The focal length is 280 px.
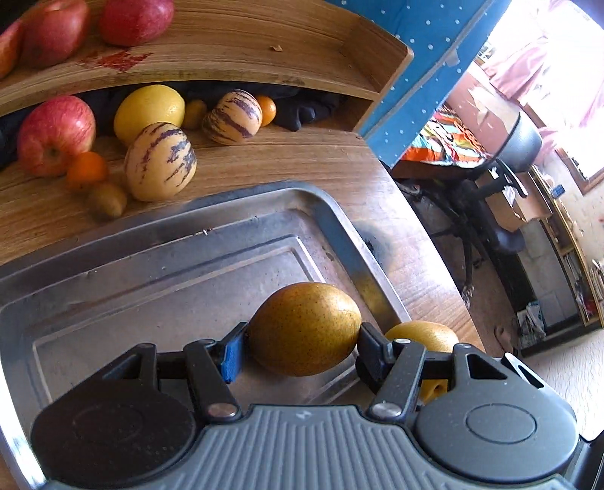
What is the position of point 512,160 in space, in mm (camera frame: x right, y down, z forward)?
(1102, -536, 1099)

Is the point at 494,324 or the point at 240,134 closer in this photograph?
the point at 240,134

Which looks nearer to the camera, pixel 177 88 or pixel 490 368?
pixel 490 368

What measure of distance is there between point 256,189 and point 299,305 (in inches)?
4.67

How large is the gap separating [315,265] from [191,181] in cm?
11.9

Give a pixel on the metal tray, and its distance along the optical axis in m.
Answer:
(159, 226), 0.164 m

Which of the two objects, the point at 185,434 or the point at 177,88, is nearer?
the point at 185,434

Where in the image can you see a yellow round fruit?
(149, 111)

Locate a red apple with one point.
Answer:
[55, 134]

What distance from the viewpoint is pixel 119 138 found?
172 mm

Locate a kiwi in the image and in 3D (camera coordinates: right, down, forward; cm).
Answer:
[107,202], at (-12.9, -3.9, 14.8)

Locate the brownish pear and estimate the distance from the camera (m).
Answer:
(304,328), 0.118 m

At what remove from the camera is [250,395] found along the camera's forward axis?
0.498ft

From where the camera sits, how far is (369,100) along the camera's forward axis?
29.2 centimetres

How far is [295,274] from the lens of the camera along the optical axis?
20.3cm

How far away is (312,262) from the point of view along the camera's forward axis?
0.214m

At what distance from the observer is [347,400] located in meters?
0.173

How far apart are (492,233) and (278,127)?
50.45 inches

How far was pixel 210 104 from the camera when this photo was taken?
217mm

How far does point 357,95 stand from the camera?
0.273 meters

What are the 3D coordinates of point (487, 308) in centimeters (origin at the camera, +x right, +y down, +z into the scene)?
(120.9, 30.5, 153.5)

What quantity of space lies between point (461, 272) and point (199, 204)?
1668 mm

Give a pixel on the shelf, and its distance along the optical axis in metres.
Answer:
[234, 49], 0.205 metres
